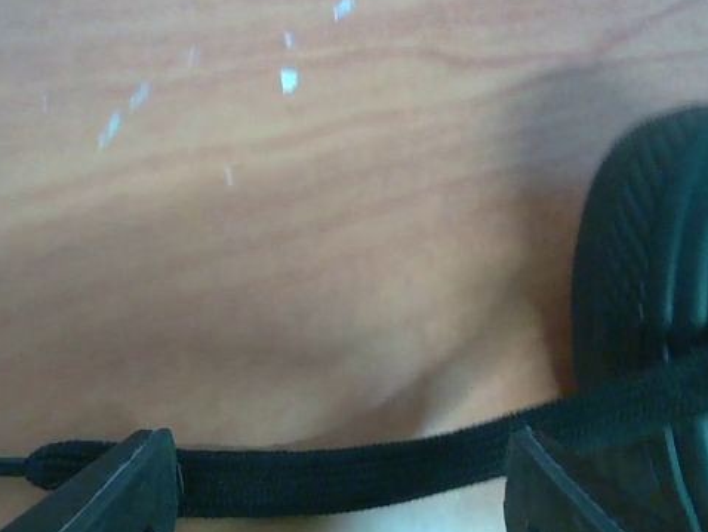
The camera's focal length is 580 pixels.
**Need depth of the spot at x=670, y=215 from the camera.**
around 109 mm

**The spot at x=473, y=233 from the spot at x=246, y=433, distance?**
around 67 mm

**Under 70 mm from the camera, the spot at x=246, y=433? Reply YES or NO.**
NO

